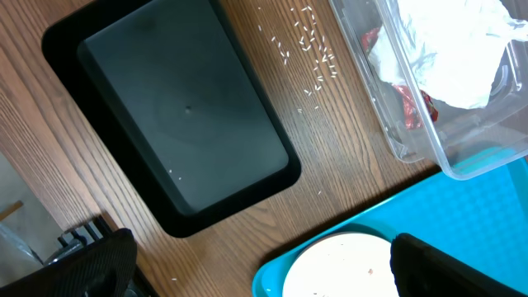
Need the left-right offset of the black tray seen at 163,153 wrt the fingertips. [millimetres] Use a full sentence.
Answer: The left-right offset of the black tray seen at 163,153 with respect to the end effector is 129 millimetres to the left.
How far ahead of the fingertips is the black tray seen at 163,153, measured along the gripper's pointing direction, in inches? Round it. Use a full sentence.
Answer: Along where the gripper points, the separation between its tips and the black tray seen at 163,153 is 9 inches.
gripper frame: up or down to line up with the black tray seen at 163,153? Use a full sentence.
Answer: In the gripper frame, the vertical direction toward the black tray seen at 163,153 is down.
